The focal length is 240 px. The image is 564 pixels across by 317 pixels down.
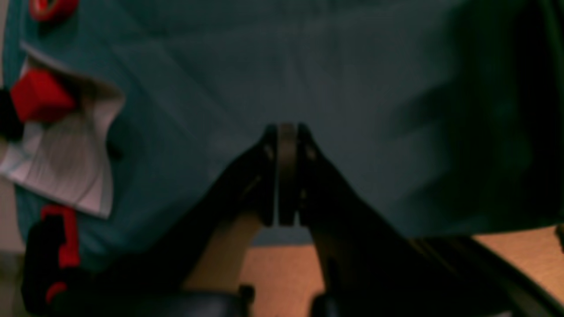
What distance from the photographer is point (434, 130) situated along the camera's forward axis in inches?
6.50

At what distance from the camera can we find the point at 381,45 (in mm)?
165

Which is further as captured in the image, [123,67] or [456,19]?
[123,67]

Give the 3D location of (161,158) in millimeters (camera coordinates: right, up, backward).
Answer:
(-104, 2, -198)

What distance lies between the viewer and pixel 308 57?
172 millimetres

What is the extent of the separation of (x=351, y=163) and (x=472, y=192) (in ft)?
0.279

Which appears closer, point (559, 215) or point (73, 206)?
point (559, 215)

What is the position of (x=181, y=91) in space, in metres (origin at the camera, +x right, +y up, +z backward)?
(-0.082, 0.055, -0.188)

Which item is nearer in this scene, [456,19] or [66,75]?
[456,19]

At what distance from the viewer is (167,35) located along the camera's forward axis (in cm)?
18.4

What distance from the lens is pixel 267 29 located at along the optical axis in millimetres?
173

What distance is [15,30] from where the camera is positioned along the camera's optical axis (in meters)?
0.201

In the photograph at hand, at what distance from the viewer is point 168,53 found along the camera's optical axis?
18.6 cm

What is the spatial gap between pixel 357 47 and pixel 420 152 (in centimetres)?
8.6

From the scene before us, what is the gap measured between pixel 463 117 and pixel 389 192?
0.071m

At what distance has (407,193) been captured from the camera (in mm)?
172

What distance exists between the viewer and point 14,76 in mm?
207

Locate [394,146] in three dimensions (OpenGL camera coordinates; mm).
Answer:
(77, 10, -170)

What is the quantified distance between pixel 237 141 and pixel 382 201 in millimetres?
118

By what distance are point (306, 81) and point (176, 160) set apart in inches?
4.77

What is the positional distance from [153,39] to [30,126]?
0.469ft
